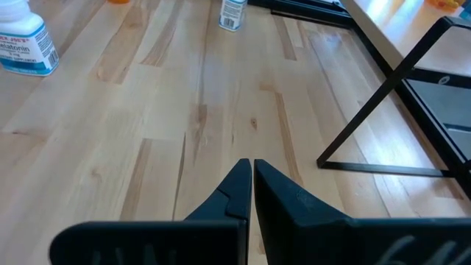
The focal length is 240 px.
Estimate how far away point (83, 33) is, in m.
0.353
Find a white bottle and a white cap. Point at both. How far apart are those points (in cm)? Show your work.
White bottle: at (231, 18), depth ≈ 42.9 cm
White cap: at (13, 13), depth ≈ 23.6 cm
Difference in the image plane ≈ 23.0 cm
Depth difference = 42.9 − 23.6 = 19.3 cm
Total distance = √(difference in the image plane² + depth difference²) = √(23.0² + 19.3²) = 30.0 cm
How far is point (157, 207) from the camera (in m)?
0.216
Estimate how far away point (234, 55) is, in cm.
39.6
